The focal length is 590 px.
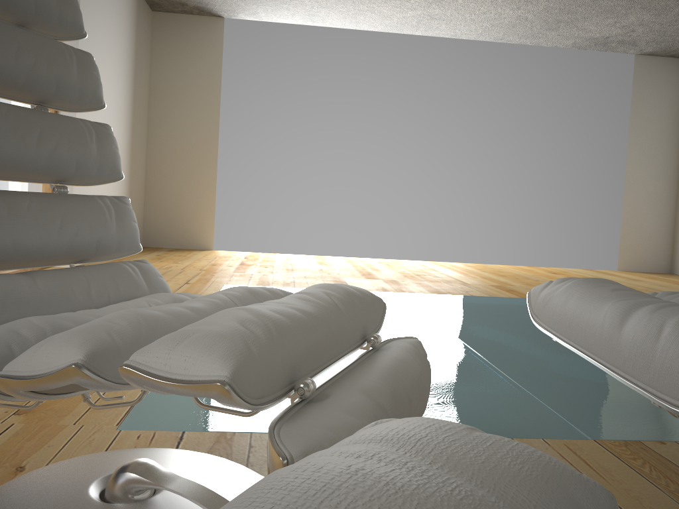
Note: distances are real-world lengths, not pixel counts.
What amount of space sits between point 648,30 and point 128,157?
518 centimetres

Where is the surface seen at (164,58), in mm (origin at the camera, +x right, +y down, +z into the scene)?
(-1828, -1858, 6125)

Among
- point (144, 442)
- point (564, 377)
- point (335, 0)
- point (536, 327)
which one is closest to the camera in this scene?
point (144, 442)

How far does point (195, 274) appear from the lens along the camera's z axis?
416cm

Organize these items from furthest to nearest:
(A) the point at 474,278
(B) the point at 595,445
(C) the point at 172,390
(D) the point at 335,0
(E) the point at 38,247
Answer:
(D) the point at 335,0, (A) the point at 474,278, (B) the point at 595,445, (E) the point at 38,247, (C) the point at 172,390

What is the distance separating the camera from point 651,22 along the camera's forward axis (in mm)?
5539

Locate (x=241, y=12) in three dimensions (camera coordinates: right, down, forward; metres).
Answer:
(-0.99, -2.28, 5.97)

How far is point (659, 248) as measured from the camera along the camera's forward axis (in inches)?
266

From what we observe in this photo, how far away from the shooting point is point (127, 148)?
5429mm

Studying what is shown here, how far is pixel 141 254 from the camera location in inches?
212

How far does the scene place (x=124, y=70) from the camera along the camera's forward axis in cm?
518

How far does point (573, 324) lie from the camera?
80 cm

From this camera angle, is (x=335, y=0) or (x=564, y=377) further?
(x=335, y=0)

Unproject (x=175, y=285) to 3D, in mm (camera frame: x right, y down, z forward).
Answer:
(-986, 295, 3531)

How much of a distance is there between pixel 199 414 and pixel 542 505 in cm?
134

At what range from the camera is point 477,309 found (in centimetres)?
332

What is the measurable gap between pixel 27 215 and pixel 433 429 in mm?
894

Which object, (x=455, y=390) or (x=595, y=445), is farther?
(x=455, y=390)

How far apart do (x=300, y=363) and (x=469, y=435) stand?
47cm

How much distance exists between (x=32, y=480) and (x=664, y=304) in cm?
96

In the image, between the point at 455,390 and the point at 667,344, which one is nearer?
the point at 667,344

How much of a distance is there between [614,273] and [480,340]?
4.54 m

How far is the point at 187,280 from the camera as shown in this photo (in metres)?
3.82
